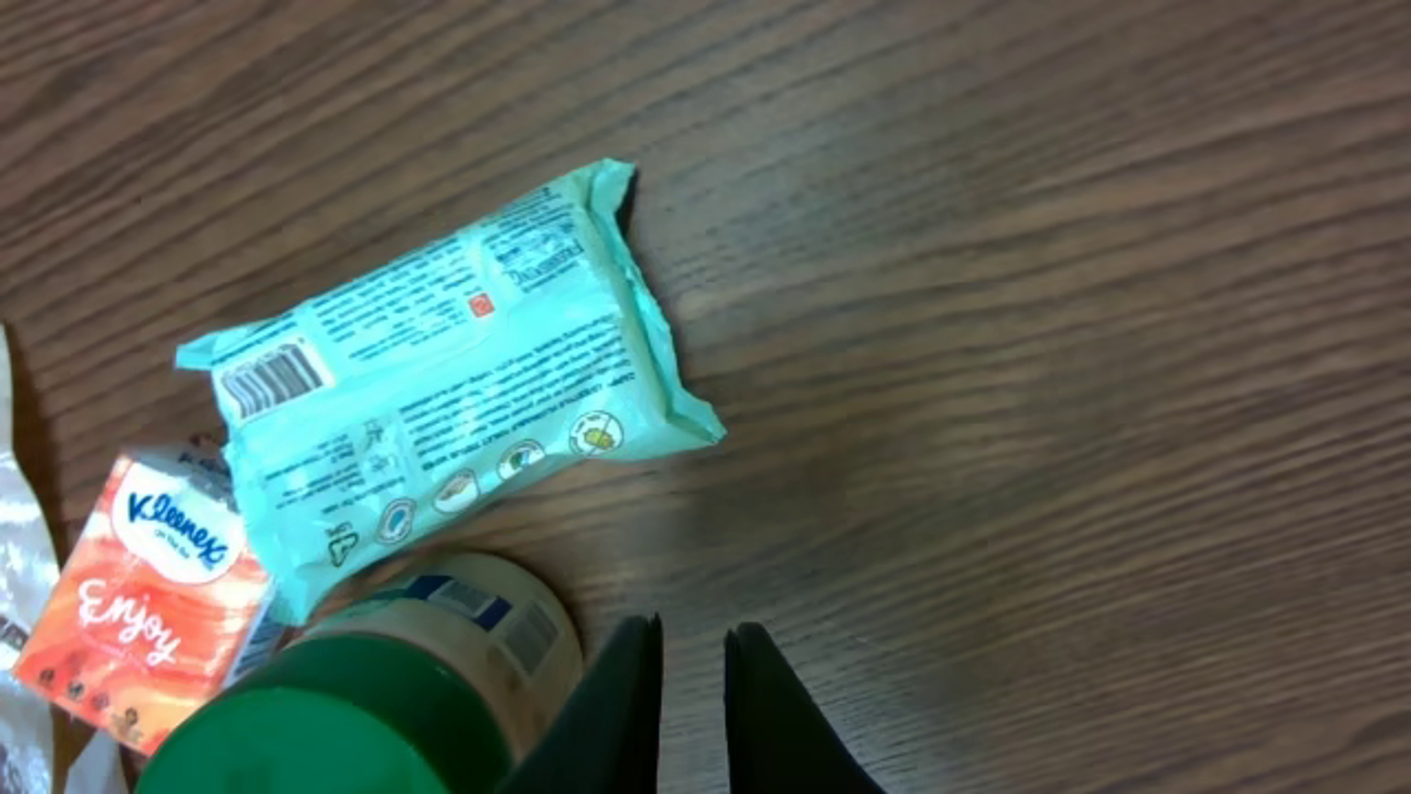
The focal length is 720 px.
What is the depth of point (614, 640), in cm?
8.6
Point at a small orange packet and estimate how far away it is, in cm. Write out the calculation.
Location: (155, 629)
Edge pixels: (109, 730), (230, 488)
Span in pixels = √((230 − 109)² + (730 − 488)²) = 271 px
Physical span ≈ 7.5 cm
Depth = focal length × physical span ÷ span in pixels = 720 × 7.5 ÷ 271 = 19.9 cm
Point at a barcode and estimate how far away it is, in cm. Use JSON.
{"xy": [281, 376], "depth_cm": 18.0}
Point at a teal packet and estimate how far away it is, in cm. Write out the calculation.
Location: (472, 371)
Edge pixels: (234, 486), (654, 302)
Span in pixels = √((654 − 234)² + (486 − 302)²) = 459 px
Physical span ≈ 11.9 cm
Depth = focal length × physical span ÷ span in pixels = 720 × 11.9 ÷ 459 = 18.7 cm
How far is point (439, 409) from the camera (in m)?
0.177
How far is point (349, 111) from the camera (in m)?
0.200
